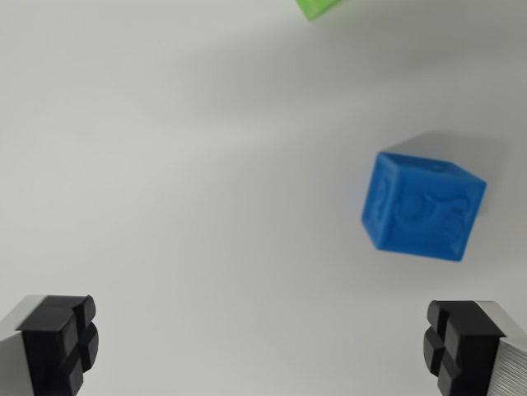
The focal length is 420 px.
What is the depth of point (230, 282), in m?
0.327
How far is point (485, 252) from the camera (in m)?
0.317
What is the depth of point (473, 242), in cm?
31.5
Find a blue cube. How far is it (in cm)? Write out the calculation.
Position in the image: (423, 201)
Endpoints: (367, 197), (476, 216)
Apparent size = √((476 - 367)² + (216 - 197)²) = 111 px
True size ≈ 7.0 cm
Distance = focal length · true size / apparent size = 420 · 7.0 / 111 = 26.5 cm
